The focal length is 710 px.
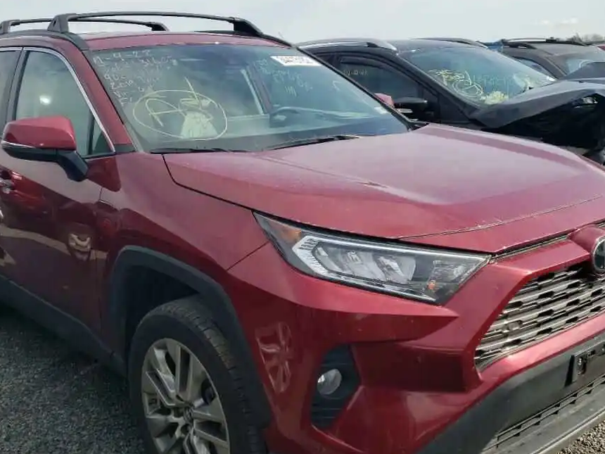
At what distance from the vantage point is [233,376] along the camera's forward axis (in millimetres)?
2177

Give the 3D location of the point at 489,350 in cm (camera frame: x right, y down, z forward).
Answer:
(53, 35, 204)

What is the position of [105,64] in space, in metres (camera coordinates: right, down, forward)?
(-0.87, -0.72, 3.13)

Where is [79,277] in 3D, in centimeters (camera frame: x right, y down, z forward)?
(-94, 21, 298)

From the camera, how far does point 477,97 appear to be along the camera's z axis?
563 centimetres

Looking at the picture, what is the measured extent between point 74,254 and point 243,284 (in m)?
1.16

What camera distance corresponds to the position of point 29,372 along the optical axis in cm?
383

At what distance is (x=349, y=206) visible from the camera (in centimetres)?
215

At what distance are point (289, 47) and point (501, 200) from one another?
2.15 metres

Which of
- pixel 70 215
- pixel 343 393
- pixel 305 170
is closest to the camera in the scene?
pixel 343 393

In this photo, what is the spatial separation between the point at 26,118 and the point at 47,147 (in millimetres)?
516

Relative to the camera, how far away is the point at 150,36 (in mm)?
3480

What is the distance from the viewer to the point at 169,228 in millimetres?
2407

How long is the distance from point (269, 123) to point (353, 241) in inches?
49.7

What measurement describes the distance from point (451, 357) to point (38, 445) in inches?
80.0

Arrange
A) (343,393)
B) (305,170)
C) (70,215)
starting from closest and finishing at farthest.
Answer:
(343,393) → (305,170) → (70,215)

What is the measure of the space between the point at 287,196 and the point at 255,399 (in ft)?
2.05

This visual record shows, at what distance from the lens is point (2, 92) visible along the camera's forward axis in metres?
3.81

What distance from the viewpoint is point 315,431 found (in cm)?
204

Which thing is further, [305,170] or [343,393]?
[305,170]

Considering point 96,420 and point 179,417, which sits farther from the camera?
point 96,420

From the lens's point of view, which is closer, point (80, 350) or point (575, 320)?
point (575, 320)

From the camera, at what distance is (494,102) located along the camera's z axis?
566cm
